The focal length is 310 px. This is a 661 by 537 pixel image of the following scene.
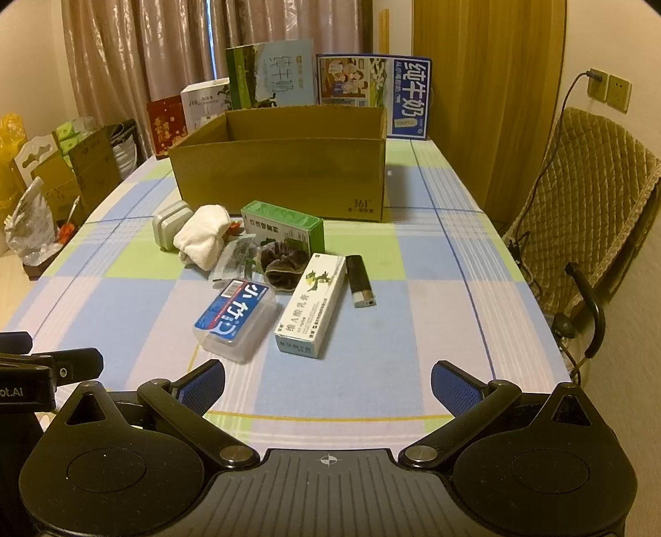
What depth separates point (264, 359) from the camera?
291 mm

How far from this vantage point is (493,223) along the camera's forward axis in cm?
105.2

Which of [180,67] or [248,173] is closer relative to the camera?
[248,173]

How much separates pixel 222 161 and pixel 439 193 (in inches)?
14.79

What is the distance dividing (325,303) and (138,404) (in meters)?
0.24

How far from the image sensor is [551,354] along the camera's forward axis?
0.891 feet

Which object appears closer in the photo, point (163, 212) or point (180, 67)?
point (163, 212)

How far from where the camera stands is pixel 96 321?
12.91 inches

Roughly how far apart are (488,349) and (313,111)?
0.52m

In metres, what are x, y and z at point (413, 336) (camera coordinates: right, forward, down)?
(0.084, 0.307, 0.069)

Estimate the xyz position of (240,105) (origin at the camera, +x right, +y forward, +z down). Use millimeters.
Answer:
(-220, 689, -407)

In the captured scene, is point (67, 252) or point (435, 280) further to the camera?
point (67, 252)

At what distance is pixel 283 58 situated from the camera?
2.007 ft

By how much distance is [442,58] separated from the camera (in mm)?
692

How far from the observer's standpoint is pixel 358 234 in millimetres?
450

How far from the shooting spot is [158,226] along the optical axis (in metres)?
0.40

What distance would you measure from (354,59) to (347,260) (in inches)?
22.08
